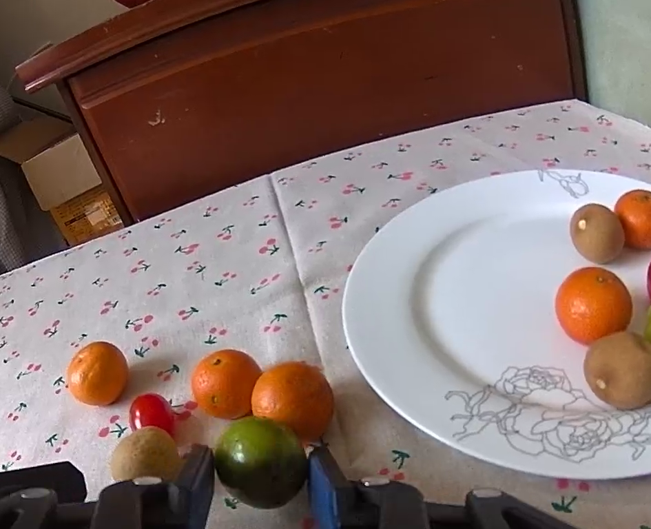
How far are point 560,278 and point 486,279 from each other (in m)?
0.036

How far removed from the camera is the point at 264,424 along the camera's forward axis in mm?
136

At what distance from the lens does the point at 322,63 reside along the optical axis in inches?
15.54

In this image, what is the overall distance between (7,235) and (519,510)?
603mm

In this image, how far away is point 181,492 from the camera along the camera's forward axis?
94 millimetres

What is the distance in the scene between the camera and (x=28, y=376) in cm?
26.7

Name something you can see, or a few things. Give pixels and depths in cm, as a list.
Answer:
- white plate [437,302]: 22.8 cm
- green fruit [260,461]: 12.8 cm
- brown fruit [145,455]: 16.8 cm
- wooden cabinet [320,75]: 40.0 cm
- cherry tomato [152,412]: 19.9 cm

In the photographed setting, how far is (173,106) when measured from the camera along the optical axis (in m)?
0.402

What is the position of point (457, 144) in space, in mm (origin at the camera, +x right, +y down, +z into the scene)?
(102, -93, 378)

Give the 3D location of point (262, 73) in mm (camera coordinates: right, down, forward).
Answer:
(-46, -156, 394)

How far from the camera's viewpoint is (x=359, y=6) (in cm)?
37.3

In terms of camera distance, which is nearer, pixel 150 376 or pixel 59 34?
pixel 150 376

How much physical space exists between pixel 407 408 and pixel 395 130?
0.308 meters

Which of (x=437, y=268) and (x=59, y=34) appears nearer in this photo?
(x=437, y=268)

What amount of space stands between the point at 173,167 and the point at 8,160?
29.6 cm

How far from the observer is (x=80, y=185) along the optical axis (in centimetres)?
55.0

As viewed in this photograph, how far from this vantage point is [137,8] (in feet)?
1.124

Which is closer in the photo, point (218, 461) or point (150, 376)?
point (218, 461)
